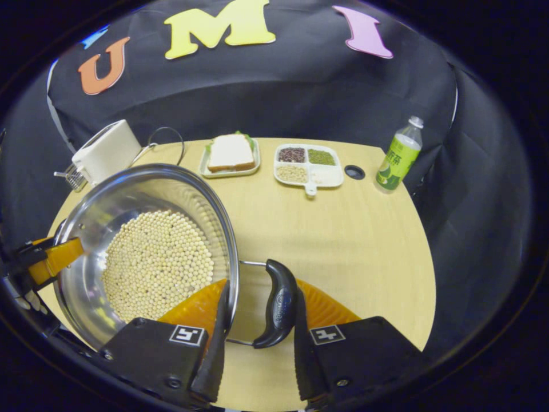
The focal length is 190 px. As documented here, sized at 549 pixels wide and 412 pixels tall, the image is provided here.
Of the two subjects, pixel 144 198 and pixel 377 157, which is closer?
pixel 144 198

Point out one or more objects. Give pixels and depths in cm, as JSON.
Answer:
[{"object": "green bottle", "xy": [397, 156], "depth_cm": 30.5}, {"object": "pot", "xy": [140, 191], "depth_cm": 19.2}, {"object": "sandwich plate", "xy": [230, 154], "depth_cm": 41.9}]

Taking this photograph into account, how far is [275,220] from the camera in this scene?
348 mm

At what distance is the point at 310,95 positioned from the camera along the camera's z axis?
0.505 metres

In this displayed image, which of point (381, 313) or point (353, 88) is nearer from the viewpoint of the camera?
point (381, 313)

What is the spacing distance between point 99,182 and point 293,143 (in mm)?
602

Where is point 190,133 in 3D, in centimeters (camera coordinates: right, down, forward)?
(-31.3, -32.2, 60.5)

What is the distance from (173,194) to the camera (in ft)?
0.635

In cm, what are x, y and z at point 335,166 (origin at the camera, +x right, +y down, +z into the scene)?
(14.8, -10.8, 41.9)

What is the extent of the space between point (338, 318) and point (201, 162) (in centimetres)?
46.3

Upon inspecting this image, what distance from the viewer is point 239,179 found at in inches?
16.51

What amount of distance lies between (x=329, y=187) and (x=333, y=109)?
37.5 centimetres

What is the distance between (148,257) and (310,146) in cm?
46.6

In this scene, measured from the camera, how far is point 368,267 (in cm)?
28.0

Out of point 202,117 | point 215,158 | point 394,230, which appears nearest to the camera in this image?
point 394,230

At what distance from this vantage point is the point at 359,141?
2.102 feet

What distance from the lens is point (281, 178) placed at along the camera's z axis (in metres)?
0.394

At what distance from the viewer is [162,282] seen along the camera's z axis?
0.165m
